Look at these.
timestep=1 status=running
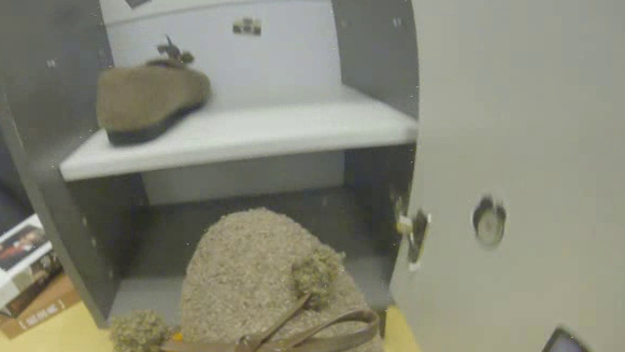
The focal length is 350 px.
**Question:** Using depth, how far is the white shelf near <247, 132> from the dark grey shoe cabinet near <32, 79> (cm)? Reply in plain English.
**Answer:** approx 21.2 cm

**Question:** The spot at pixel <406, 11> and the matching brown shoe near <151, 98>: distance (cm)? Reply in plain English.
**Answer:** About 26.6 cm apart.

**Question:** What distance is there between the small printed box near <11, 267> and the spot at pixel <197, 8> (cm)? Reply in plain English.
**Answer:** approx 58.0 cm

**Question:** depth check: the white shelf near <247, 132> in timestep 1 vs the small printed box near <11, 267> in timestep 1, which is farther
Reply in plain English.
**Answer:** The small printed box, by depth.

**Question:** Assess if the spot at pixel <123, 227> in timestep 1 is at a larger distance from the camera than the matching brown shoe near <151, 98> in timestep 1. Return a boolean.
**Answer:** True

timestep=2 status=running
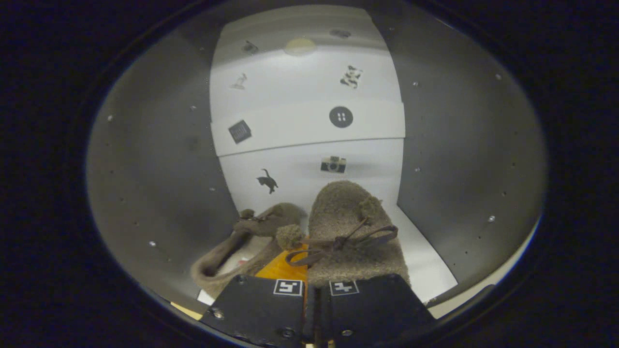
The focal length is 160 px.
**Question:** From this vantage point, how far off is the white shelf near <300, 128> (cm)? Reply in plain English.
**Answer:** I'd estimate 23.7 cm.

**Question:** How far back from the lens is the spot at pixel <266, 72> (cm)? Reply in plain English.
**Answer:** The camera is 19.7 cm from the spot at pixel <266, 72>.

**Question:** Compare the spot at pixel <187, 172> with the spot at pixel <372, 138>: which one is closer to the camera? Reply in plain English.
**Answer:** The closer one is the spot at pixel <187, 172>.

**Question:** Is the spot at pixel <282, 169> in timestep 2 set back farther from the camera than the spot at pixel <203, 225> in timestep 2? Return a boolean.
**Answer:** True

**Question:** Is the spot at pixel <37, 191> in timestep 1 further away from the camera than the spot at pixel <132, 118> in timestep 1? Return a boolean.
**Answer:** False

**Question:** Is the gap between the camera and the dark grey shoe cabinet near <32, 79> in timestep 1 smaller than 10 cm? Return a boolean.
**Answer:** False

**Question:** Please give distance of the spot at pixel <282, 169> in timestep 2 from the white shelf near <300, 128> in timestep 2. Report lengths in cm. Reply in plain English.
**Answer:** Roughly 8.5 cm.

